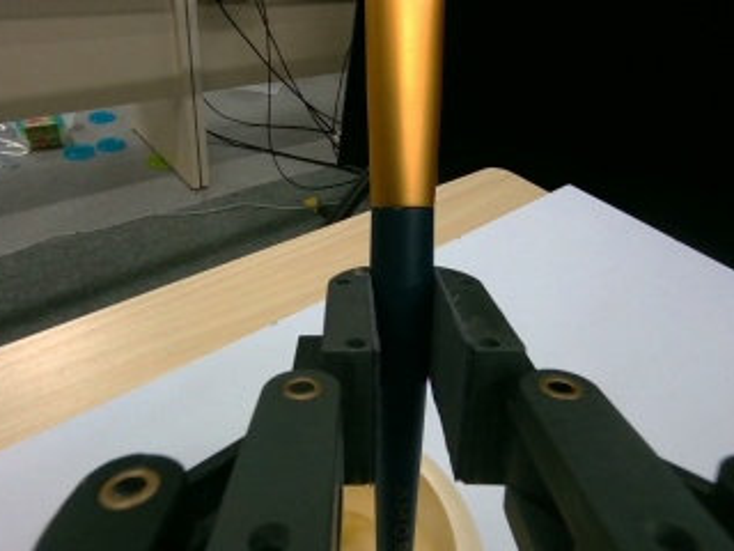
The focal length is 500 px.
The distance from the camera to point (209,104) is 226 cm.
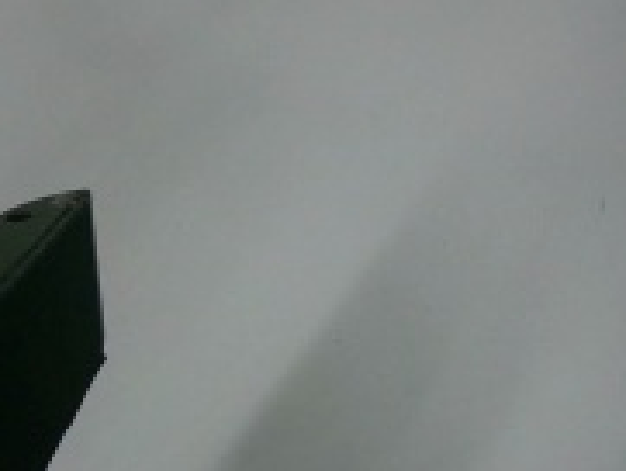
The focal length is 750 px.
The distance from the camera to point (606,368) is 16 cm.
